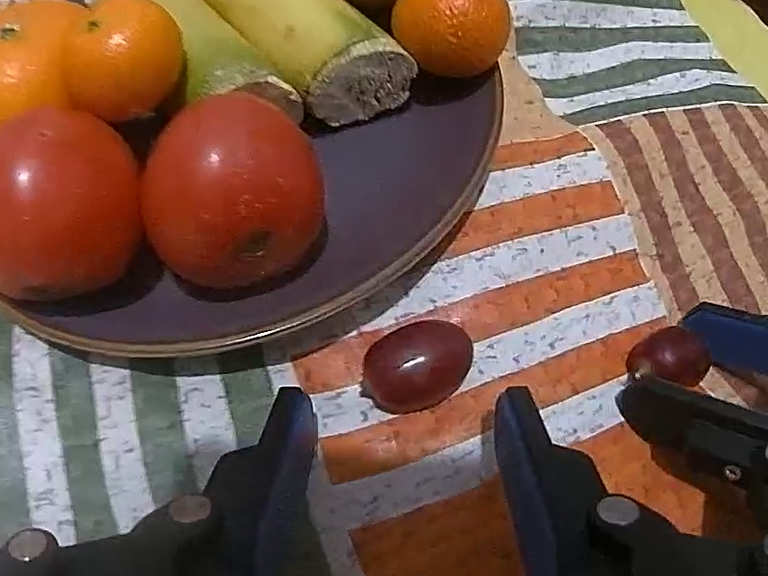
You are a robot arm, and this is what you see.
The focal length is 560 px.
Judging by the image, how wide do you think the dark red grape near (418, 365) is?
2.9 centimeters
What depth would a depth sensor at the camera report for the dark round plate near (403, 174)?
(1) 31.5 centimeters
(2) 16.3 centimeters
2
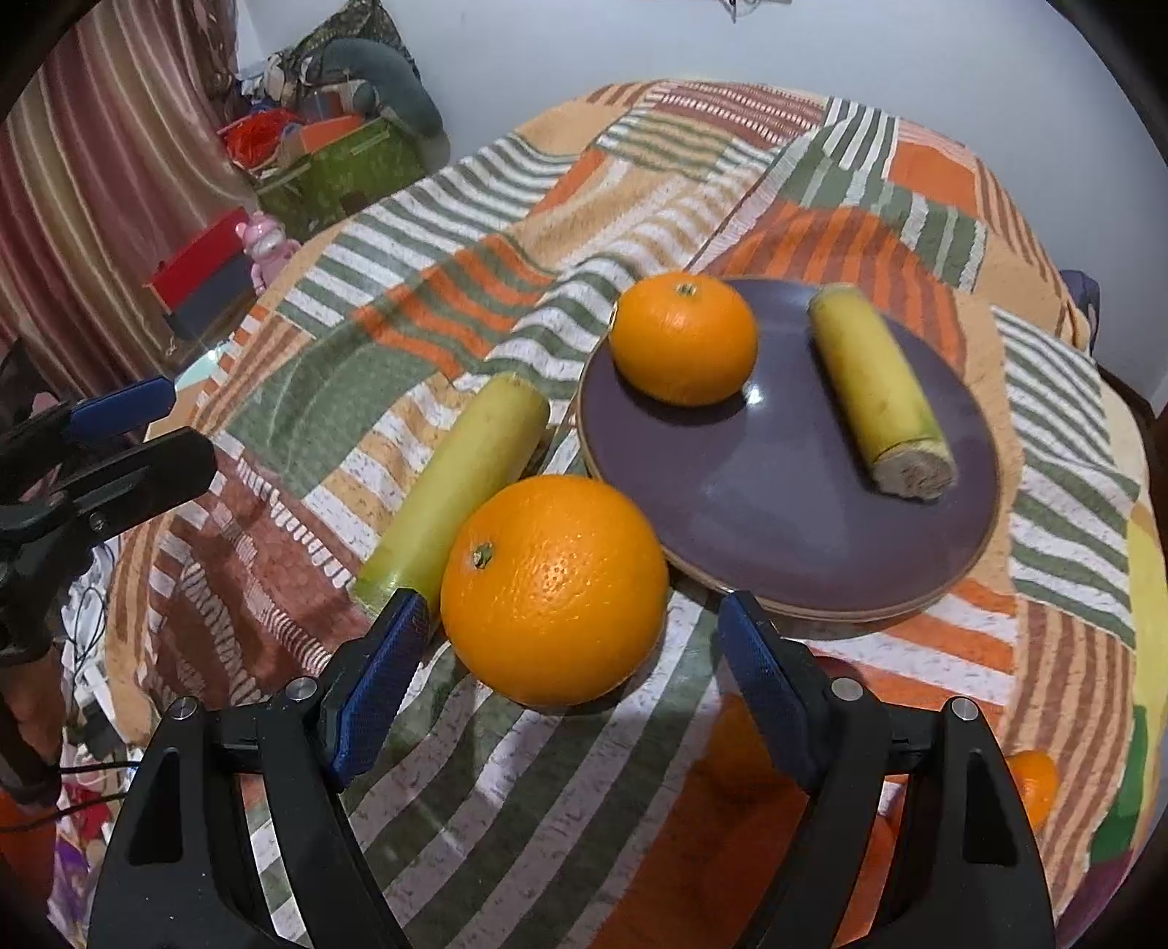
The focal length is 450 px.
Judging by the image, how wide do you think the orange near (557, 574) is?
(1) 2.5 centimeters
(2) 3.9 centimeters
(3) 5.9 centimeters
(4) 9.0 centimeters
3
What depth would a depth sensor at the camera report for the purple plate near (756, 492)?
(1) 11.3 centimeters
(2) 16.2 centimeters
2
